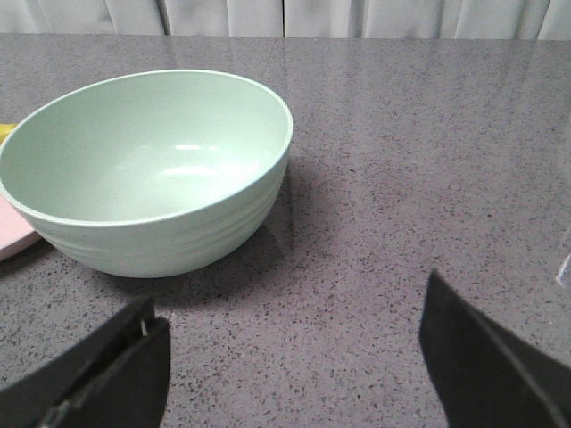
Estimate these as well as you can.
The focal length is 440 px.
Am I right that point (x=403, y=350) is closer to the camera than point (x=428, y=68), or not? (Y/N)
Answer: Y
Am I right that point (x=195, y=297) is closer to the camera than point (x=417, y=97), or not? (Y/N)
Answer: Y
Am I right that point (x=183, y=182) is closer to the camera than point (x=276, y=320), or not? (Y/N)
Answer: N
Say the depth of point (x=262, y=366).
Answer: 270mm.
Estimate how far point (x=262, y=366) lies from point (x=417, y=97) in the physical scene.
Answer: Straight line: 390mm.
